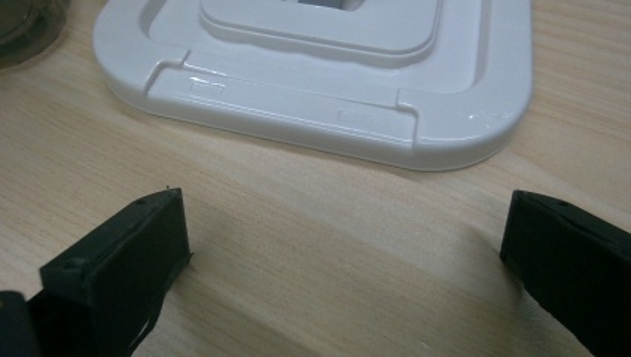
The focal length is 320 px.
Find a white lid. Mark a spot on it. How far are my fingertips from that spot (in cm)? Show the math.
Where the fingertips would meet: at (340, 197), depth ≈ 11.2 cm
White lid: at (328, 82), depth ≈ 11.9 cm
Ahead = object depth - fingertip depth = 11.9 - 11.2 = 0.7 cm
Right of the fingertips ≈ -0.4 cm
Down from the fingertips ≈ -4.2 cm
Total distance = sqrt(ahead^2 + right^2 + down^2) = sqrt(0.7^2 + (-0.4)^2 + (-4.2)^2) = 4.3 cm
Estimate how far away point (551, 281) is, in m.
0.07
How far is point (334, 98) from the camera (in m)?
0.11
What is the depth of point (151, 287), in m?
0.07
